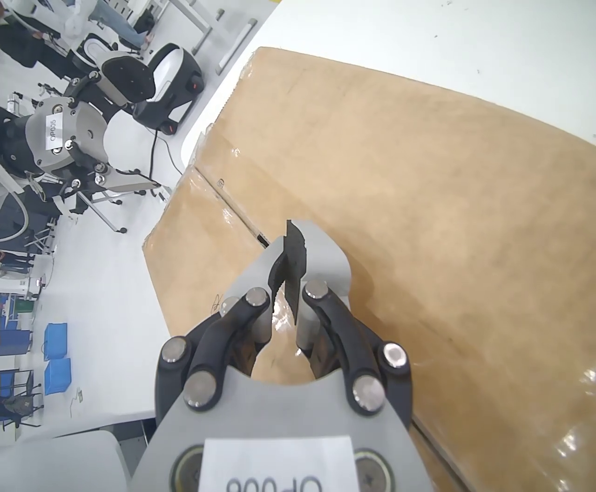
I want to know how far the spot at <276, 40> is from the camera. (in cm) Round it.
It's roughly 45 centimeters from the lens.

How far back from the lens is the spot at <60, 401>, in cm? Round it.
242 centimeters or so.

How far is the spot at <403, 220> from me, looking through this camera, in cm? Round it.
Looks like 11 centimeters.

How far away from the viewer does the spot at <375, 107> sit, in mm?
It's 121 millimeters away.

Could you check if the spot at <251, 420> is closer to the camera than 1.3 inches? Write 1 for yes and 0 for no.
0

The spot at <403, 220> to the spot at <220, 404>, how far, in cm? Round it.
Close to 10 centimeters.

